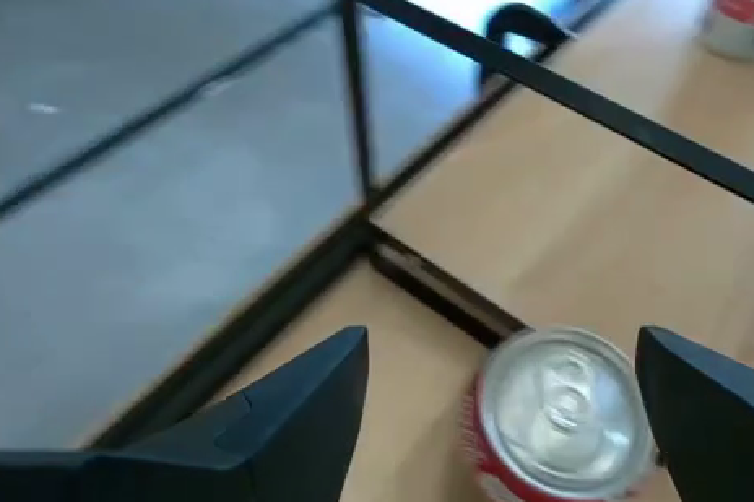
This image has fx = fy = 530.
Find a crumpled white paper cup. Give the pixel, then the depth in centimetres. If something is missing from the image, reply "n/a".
n/a
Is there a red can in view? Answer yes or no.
yes
